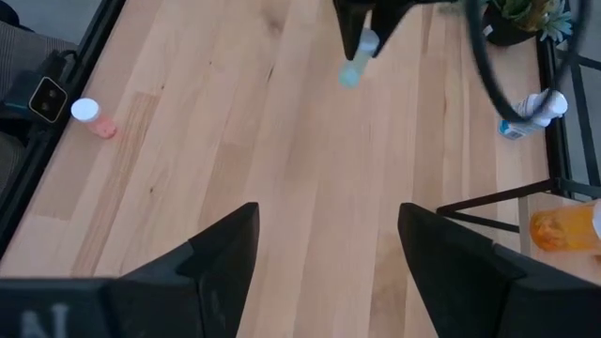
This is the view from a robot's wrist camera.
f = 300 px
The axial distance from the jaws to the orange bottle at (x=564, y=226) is 14 cm.
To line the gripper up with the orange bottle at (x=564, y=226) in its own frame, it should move 22 cm to the right and 9 cm down.
